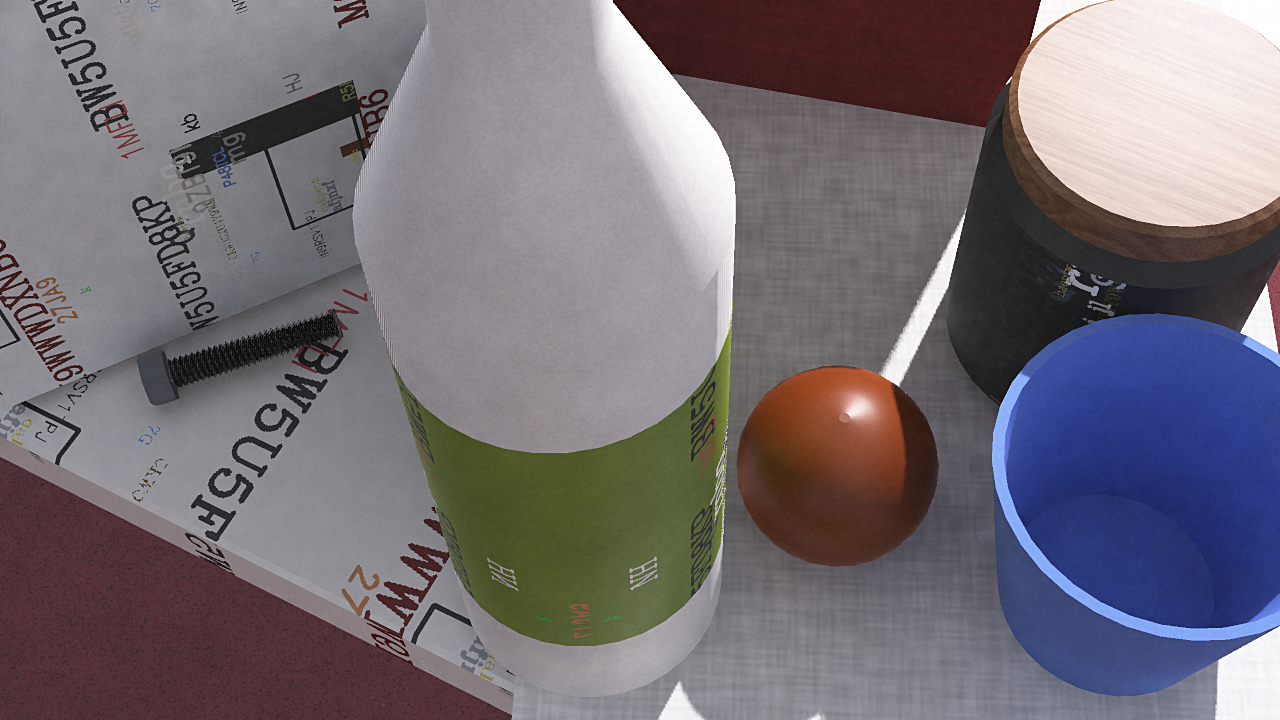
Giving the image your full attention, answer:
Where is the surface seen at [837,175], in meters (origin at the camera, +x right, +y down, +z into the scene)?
(0.066, -0.062, 0.566)

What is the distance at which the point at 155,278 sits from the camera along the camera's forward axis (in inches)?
20.13

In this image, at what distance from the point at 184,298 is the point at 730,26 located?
19.8 centimetres

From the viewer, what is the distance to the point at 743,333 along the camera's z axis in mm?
536

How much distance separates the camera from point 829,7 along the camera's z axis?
21.37 inches

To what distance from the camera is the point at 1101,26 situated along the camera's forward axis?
45.3 cm

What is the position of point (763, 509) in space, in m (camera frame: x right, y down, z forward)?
(0.034, 0.041, 0.466)

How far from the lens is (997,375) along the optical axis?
0.503 metres

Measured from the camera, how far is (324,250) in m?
0.538

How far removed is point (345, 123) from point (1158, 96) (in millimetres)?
228

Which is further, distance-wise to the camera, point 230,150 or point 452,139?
point 230,150

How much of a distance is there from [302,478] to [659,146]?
24.9cm

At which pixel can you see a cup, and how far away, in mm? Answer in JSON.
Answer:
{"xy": [1139, 501], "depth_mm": 498}

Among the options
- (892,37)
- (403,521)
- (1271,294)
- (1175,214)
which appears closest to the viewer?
(1175,214)

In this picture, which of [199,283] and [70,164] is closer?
[70,164]

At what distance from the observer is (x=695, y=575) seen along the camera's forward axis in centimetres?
43.9

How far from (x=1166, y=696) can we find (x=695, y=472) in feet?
0.568

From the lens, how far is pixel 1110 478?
49.4cm

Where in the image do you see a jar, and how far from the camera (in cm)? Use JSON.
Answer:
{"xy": [1119, 183], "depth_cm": 42.7}
